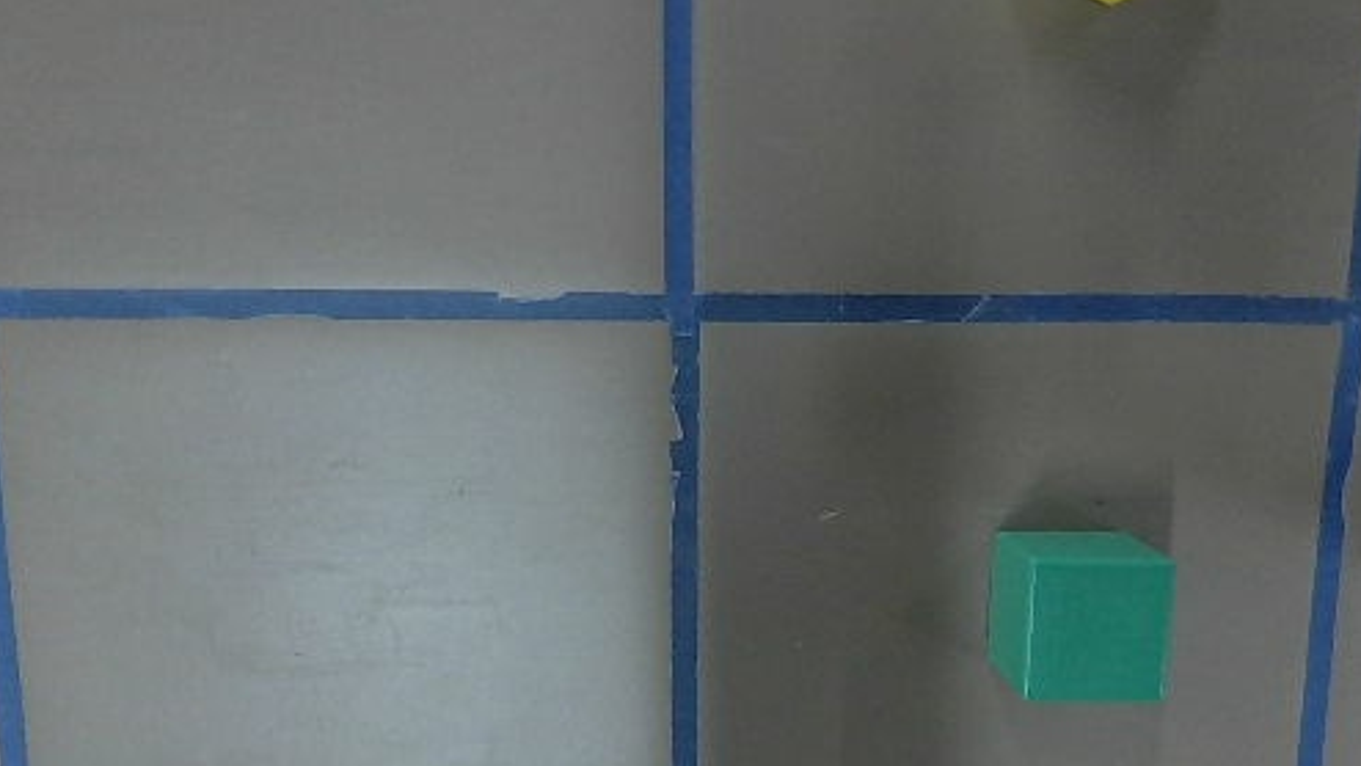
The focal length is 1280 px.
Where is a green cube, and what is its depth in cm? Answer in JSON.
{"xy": [1081, 599], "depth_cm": 41.7}
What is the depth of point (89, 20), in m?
0.410
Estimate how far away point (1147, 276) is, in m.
0.447
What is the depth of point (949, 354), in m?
0.448
